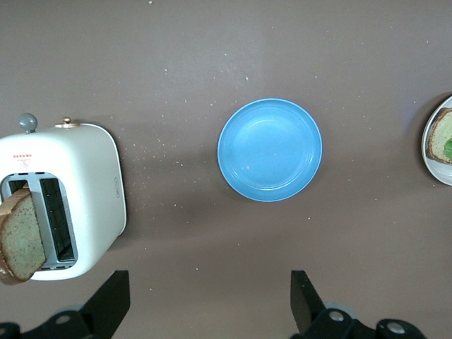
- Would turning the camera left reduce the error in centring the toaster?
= yes
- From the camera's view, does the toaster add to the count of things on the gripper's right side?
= no
